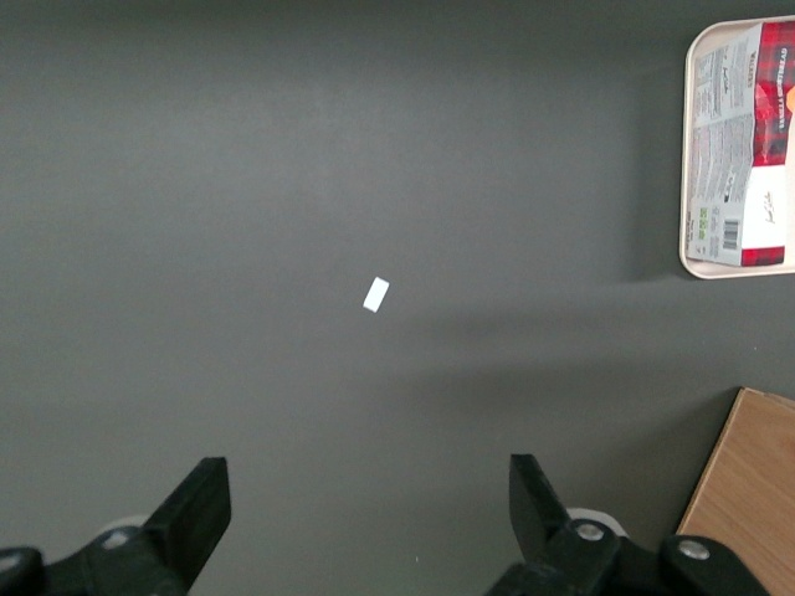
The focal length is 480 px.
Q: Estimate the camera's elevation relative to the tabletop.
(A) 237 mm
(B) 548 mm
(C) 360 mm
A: (B) 548 mm
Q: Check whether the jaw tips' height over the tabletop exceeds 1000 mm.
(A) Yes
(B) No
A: (B) No
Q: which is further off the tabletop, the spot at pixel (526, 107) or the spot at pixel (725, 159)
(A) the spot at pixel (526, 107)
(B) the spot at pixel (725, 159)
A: (B) the spot at pixel (725, 159)
